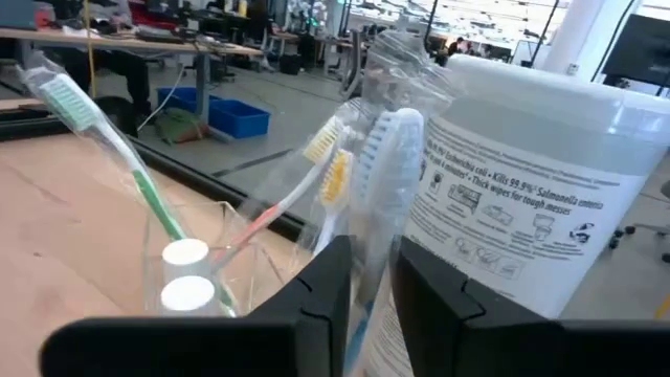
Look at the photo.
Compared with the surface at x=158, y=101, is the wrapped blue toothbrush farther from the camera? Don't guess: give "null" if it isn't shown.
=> no
